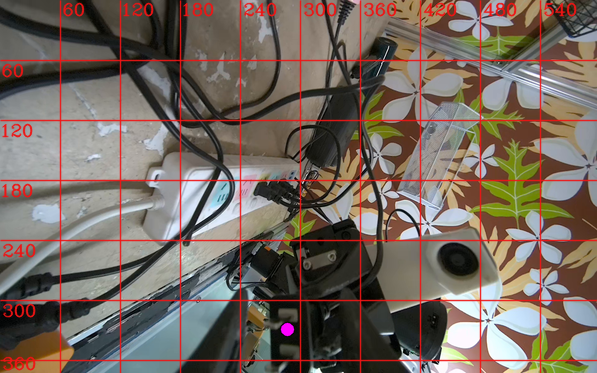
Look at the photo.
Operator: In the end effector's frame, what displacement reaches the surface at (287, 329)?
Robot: Move 0.4 centimetres left, 0.5 centimetres down and 0.9 centimetres back.
